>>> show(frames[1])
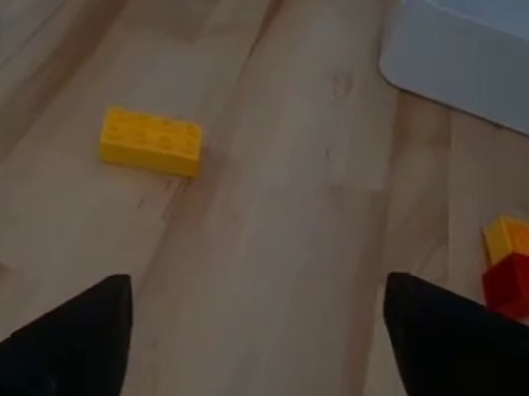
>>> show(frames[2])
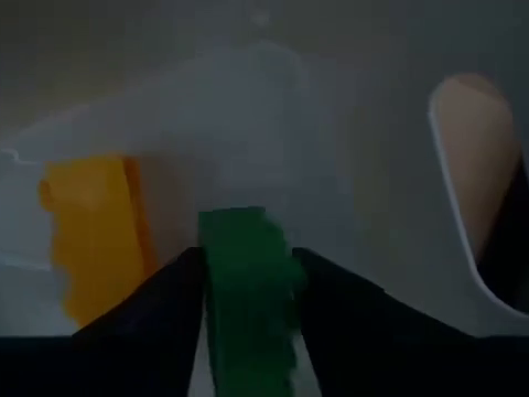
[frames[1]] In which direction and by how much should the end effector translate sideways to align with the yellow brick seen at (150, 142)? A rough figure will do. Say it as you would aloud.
Five centimetres left.
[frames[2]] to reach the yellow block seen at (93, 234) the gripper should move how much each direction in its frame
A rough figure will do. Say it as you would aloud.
Four centimetres left, one centimetre up, one centimetre back.
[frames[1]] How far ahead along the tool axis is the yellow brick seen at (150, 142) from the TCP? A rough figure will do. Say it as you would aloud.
Twenty-two centimetres.
